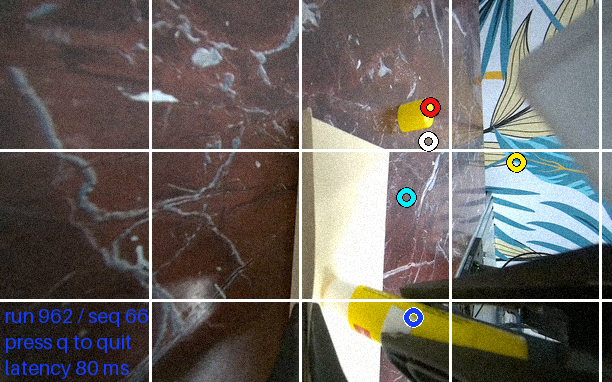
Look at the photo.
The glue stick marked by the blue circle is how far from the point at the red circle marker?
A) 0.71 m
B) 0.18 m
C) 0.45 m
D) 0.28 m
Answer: B) 0.18 m
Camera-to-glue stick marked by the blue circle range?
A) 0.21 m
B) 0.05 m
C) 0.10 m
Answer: C) 0.10 m
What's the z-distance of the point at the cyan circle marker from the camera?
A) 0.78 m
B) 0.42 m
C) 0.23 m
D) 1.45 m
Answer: C) 0.23 m
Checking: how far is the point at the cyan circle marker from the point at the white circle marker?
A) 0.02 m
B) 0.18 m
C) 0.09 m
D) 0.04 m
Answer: C) 0.09 m
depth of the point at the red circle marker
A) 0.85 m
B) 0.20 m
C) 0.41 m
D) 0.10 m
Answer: B) 0.20 m
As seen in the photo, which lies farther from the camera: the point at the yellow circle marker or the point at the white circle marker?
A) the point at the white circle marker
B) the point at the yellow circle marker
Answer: B) the point at the yellow circle marker
